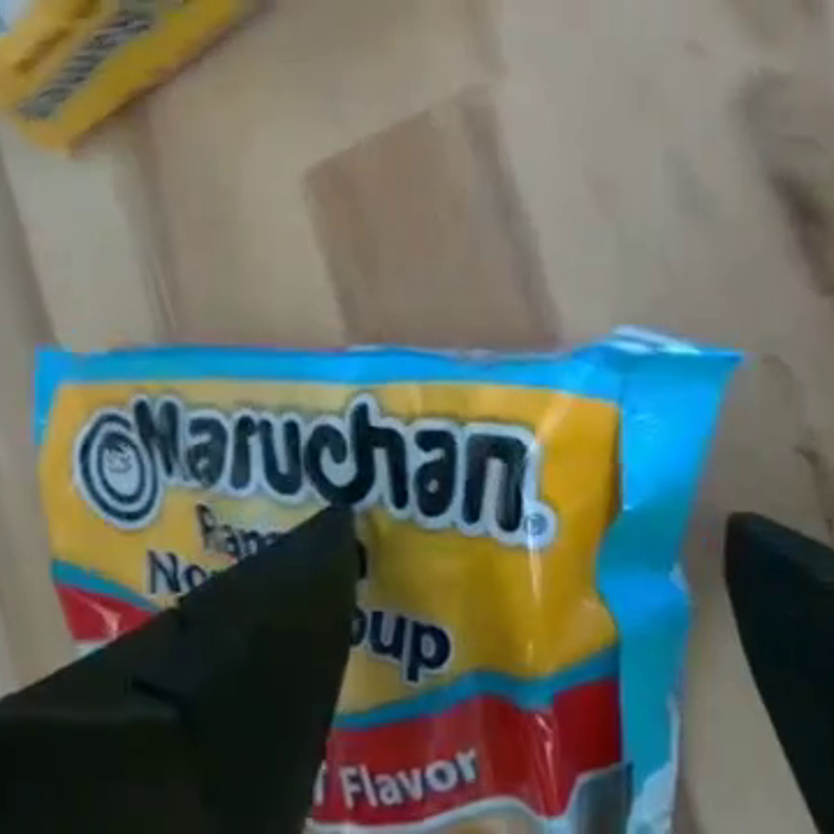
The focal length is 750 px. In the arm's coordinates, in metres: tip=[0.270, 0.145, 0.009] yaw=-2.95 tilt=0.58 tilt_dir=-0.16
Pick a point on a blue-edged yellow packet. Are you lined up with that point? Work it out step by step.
Blue-edged yellow packet: at (381, 568)
Going straight down, the gripper lands at: (548, 544)
Error right in the picture ≈ -0.020 m
Error up in the picture ≈ -0.003 m
Picture right, in the arm's axes = (cos(yaw), sin(yaw)) = (cos(-2.95), sin(-2.95)) = (-0.982, -0.190)
Picture up, in the arm's axes = (-sin(yaw), cos(yaw)) = (0.190, -0.982)
Move = error right · picture right + error up · picture up = -0.020 · (-0.982, -0.190) + (-0.003) · (0.190, -0.982) = (0.019, 0.007) m
New position = tip + move = (0.270, 0.145) + (0.019, 0.007) = (0.289, 0.152) m
Distance to move = √(0.019² + 0.007²) = 0.02025 m
Lined up (within 0.02 m)? 0.02025 ≥ 0.02, so no
